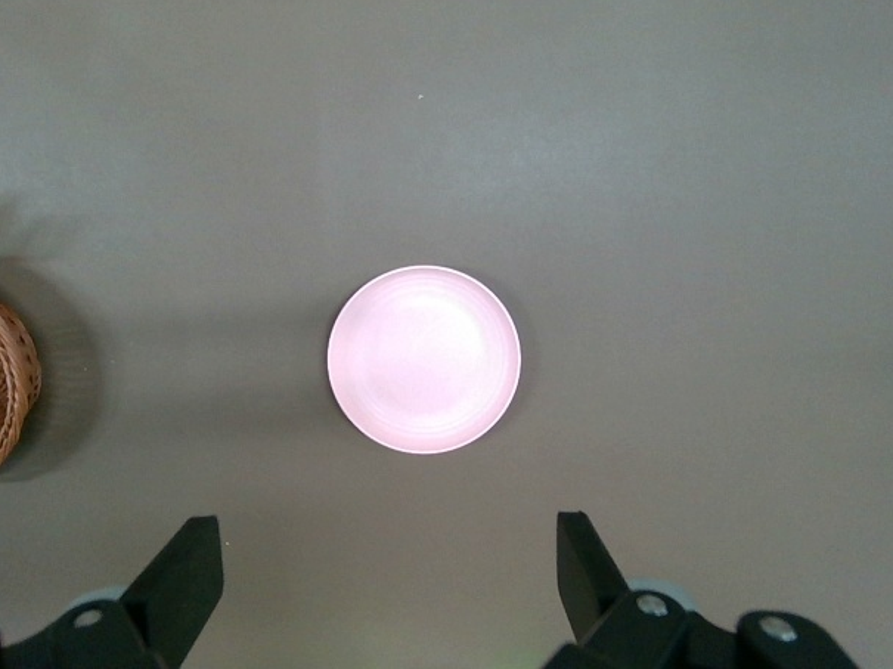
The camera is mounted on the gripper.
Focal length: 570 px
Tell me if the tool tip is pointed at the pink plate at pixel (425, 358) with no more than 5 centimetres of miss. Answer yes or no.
yes
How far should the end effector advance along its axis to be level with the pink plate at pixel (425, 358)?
roughly 43.3 centimetres
